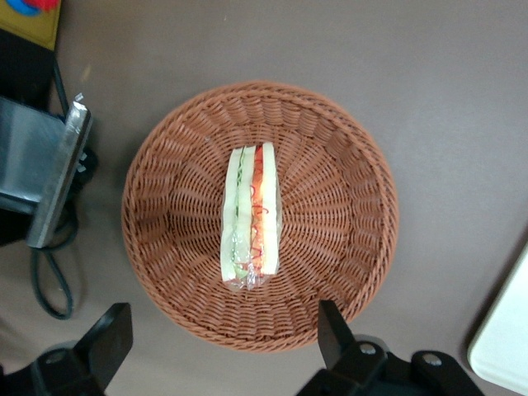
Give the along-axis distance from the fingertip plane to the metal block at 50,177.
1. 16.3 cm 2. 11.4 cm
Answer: 1. 16.3 cm
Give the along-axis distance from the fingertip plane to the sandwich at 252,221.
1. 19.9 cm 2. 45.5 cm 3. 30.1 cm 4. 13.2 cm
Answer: 4. 13.2 cm
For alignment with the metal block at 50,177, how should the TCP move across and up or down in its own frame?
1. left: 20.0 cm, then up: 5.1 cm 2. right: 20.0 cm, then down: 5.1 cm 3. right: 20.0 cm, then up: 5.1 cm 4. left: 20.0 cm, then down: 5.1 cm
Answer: 1. left: 20.0 cm, then up: 5.1 cm
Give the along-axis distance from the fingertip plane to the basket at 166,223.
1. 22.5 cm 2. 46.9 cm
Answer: 1. 22.5 cm
